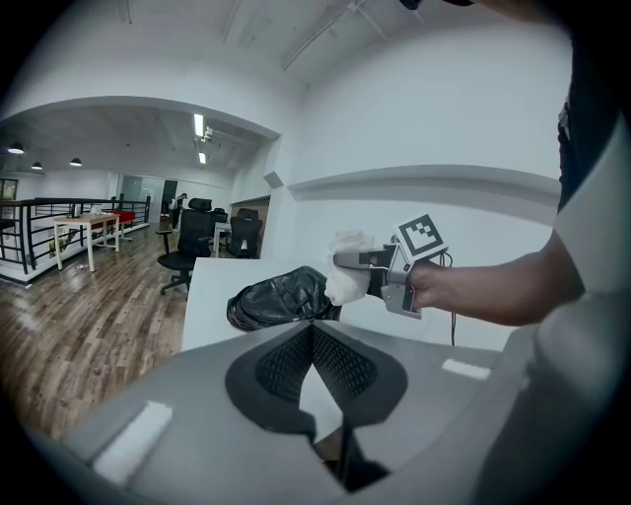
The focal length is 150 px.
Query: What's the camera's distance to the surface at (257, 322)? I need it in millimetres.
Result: 354 millimetres
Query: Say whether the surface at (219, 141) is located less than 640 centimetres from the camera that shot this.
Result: Yes
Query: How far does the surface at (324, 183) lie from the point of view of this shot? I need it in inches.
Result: 53.1 inches
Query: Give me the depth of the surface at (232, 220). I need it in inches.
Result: 84.4 inches
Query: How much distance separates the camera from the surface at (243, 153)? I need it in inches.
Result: 166.1 inches
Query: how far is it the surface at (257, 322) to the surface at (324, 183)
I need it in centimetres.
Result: 131.7 centimetres
